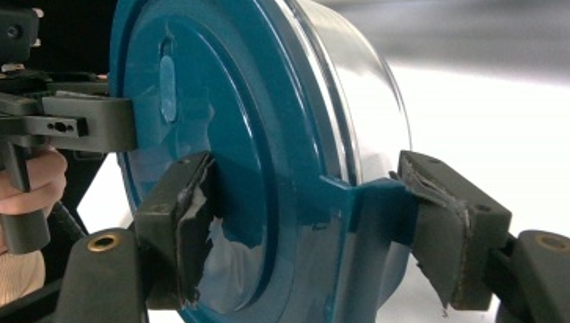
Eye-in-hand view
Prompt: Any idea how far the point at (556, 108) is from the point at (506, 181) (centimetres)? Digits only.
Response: 3.6

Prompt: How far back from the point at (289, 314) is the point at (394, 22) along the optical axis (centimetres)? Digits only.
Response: 13.3

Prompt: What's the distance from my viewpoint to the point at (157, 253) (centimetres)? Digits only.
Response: 6.4

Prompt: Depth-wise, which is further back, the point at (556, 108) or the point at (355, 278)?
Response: point at (556, 108)

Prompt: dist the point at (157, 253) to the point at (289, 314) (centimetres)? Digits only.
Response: 3.7

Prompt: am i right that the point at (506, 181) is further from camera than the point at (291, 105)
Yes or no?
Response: Yes

